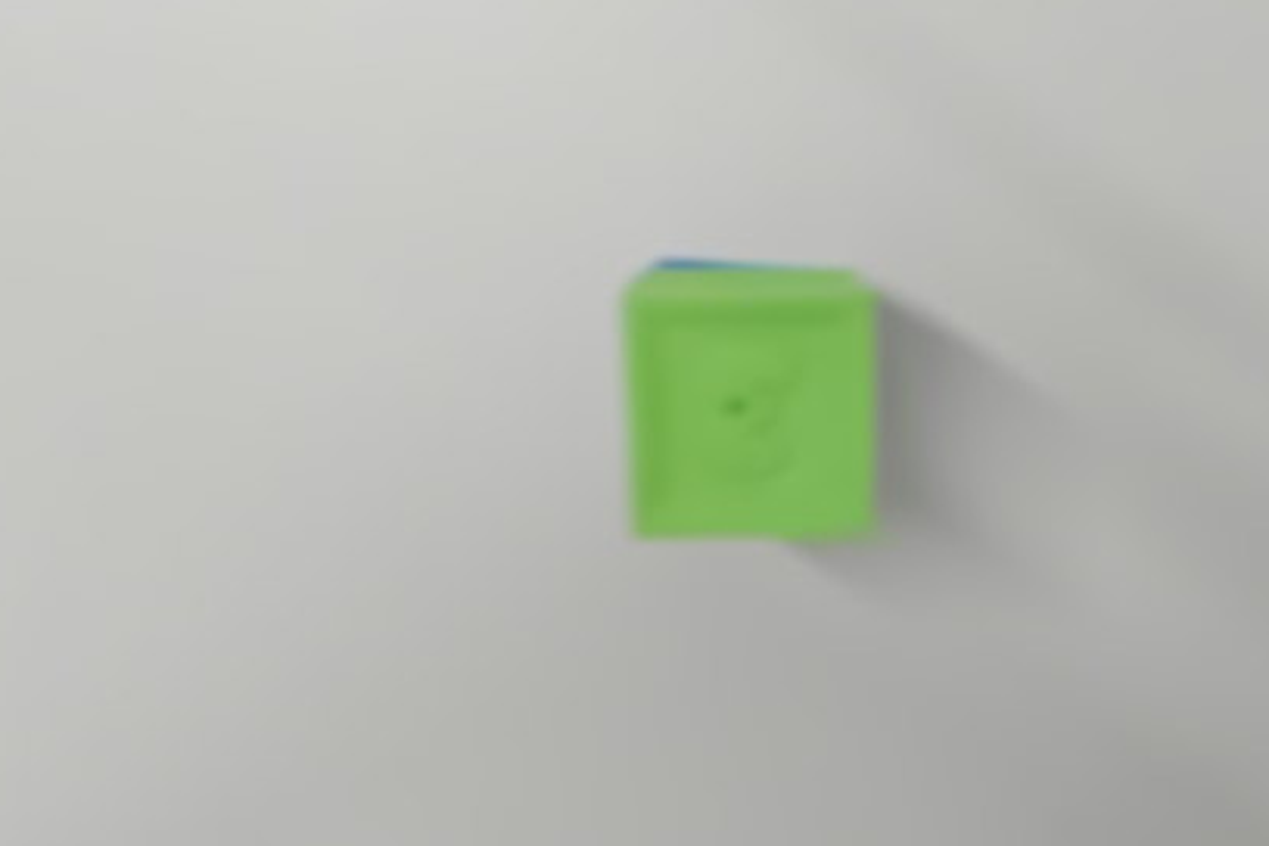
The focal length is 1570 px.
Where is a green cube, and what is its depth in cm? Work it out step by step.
Position in the image: (748, 362)
Opposite edges: (632, 404), (872, 404)
Span in pixels = 872 - 632 = 240 px
Physical span ~ 5.2 cm
Depth = focal length * physical span / span in pixels = 1570 * 5.2 / 240 = 34.0 cm
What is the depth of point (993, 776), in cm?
47.4
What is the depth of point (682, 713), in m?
0.468
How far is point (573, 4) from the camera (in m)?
0.415
